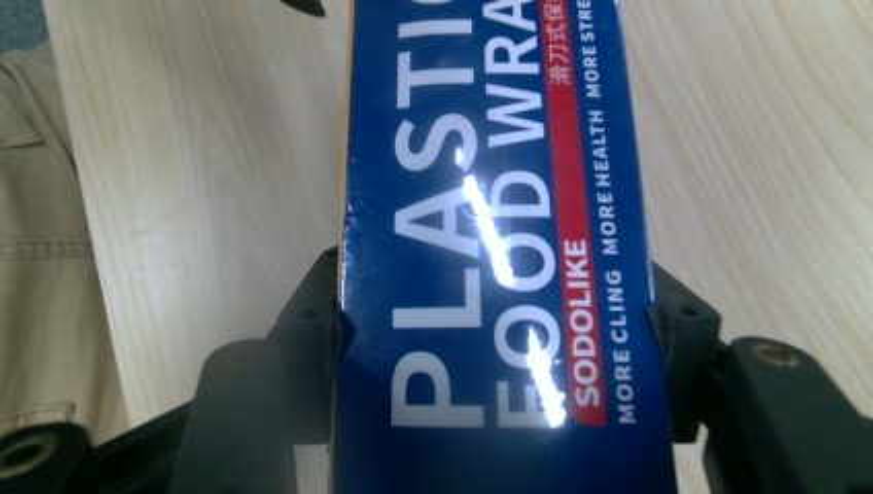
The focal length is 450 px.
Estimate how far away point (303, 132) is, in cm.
22.6
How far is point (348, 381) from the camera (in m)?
0.06
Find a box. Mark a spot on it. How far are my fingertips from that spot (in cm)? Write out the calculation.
Where the fingertips would meet: at (471, 272), depth ≈ 11.2 cm
Box: at (501, 398), depth ≈ 6.0 cm
Forward = object depth - fingertip depth = 6.0 - 11.2 = -5.2 cm
Right of the fingertips ≈ 0.0 cm
Down from the fingertips ≈ 1.4 cm
Total distance = sqrt(forward^2 + right^2 + down^2) = sqrt((-5.2)^2 + 0.0^2 + 1.4^2) = 5.4 cm
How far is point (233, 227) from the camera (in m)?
0.22
